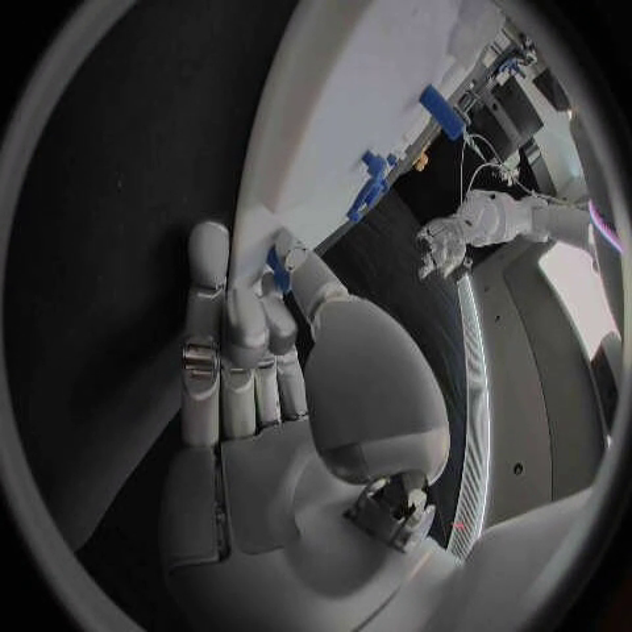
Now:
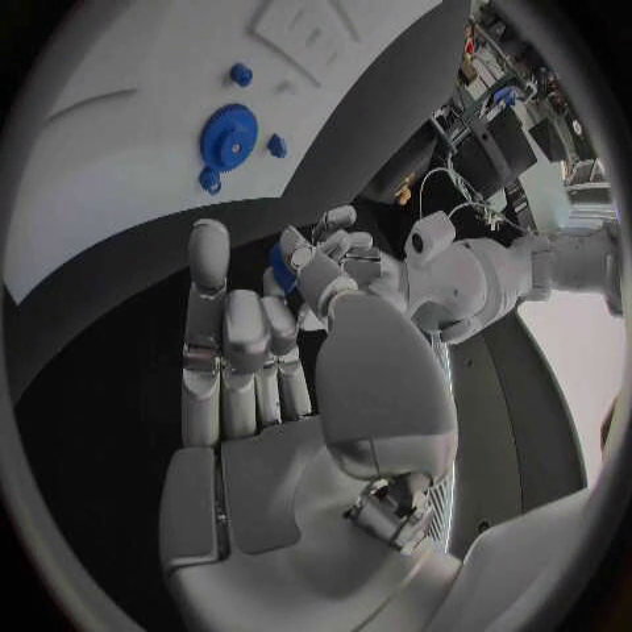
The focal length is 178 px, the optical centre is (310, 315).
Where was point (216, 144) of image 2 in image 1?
[368, 198]
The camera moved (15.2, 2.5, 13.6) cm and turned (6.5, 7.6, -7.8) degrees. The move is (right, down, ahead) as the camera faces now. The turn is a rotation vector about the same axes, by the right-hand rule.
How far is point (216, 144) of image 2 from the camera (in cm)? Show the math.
Same point in image 1: (368, 198)
Lens distortion: too large to triangulate
Depth ≈ 11.9 cm
